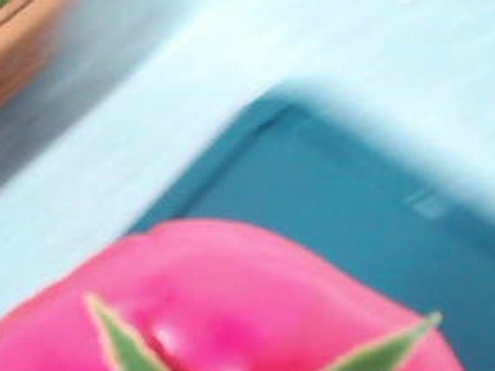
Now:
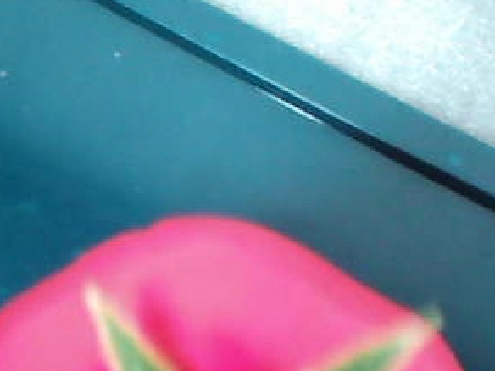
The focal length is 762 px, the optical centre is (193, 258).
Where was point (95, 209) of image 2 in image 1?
[366, 253]
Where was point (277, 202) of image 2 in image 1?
[465, 262]
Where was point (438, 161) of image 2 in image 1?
out of view
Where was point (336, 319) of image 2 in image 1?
moved
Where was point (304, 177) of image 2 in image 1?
[480, 251]
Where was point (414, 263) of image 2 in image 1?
out of view
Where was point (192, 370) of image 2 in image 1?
moved
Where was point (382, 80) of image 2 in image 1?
out of view
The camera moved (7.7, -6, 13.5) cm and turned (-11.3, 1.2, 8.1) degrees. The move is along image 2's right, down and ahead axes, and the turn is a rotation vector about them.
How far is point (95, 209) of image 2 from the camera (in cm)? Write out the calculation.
Same point in image 1: (366, 253)
Lens distortion: small
Without the rotation = (366, 253) rotated by (11.3, -1.2, -8.1) degrees = (340, 77)
Shift in x = 340 − 95 = 245 px
Pixels from centre = 340 − 193 = 147 px
Depth = (focal length × move right − pixels from centre × move ahead) ÷ shift = (762 × 7.7 − 147 × 13.5) ÷ 245 = (5867.4 − 1984.5) ÷ 245 = 3882.9 ÷ 245 = 15.8 cm
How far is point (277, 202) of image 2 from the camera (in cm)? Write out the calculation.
Same point in image 1: (465, 262)
Lens distortion: small
Without the rotation = (465, 262) rotated by (11.3, -1.2, -8.1) degrees = (440, 73)
Shift in x = 440 − 277 = 163 px
Pixels from centre = 440 − 193 = 247 px
Depth = (focal length × move right − pixels from centre × move ahead) ÷ shift = (762 × 7.7 − 247 × 13.5) ÷ 163 = (5867.4 − 3334.5) ÷ 163 = 2532.9 ÷ 163 = 15.5 cm
